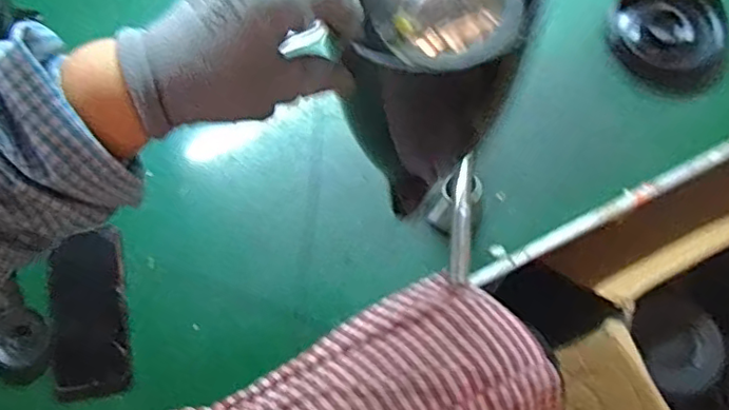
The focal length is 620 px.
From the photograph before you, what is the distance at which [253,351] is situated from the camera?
614 millimetres

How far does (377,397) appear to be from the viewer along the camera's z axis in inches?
20.02

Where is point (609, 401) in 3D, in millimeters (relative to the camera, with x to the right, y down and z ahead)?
(260, 211, 667)

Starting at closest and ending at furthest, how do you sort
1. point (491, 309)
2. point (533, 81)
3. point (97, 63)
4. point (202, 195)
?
1. point (97, 63)
2. point (491, 309)
3. point (202, 195)
4. point (533, 81)

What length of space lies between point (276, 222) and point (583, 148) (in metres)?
0.365

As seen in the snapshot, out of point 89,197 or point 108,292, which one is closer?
point 89,197

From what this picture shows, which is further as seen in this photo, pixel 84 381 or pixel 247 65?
pixel 84 381

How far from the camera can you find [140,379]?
1.935 feet

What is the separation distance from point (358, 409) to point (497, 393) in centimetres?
11.9

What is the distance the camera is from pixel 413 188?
1.648ft

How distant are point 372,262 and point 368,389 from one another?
6.50 inches

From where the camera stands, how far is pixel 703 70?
715 millimetres

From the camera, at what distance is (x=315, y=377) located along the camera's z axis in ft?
1.828

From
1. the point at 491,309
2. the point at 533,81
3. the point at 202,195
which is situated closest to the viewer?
the point at 491,309

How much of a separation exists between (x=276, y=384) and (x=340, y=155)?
0.853ft

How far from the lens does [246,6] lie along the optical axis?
0.311m

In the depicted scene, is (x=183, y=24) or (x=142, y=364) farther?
(x=142, y=364)

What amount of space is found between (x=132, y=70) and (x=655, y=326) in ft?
2.258

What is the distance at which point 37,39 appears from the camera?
31.7 cm

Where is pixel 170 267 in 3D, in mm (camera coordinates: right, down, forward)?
(-202, 65, 628)

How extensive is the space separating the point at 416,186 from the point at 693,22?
0.431m

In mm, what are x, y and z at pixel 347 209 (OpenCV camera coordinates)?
(-19, 5, 660)

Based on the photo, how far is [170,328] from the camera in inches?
23.81
